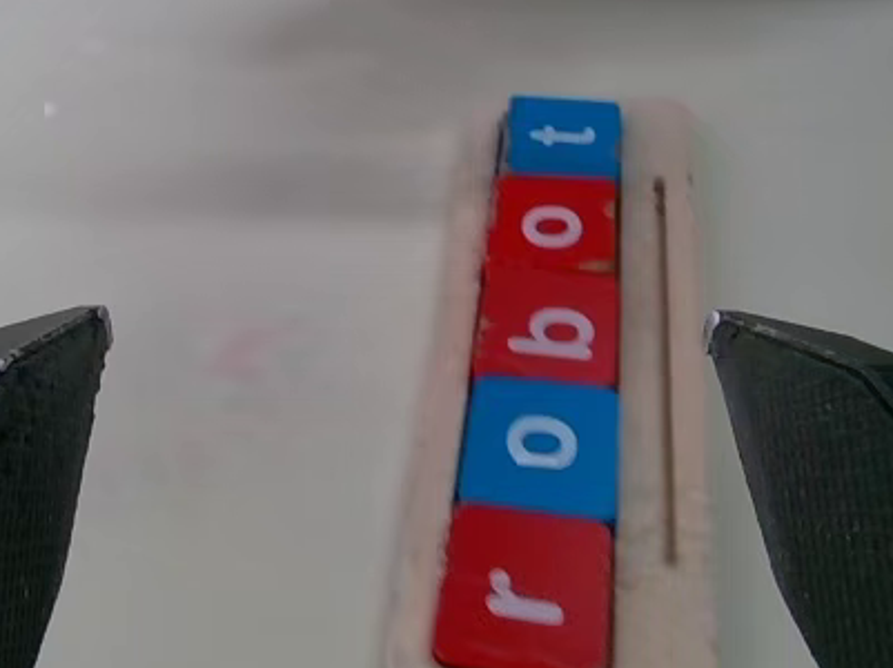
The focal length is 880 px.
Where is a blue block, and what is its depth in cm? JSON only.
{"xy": [540, 441], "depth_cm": 18.5}
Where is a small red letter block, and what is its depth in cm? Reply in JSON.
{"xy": [544, 323], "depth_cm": 20.4}
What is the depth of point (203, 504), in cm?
19.1
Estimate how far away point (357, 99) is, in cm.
27.0
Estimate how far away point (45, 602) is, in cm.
8.2
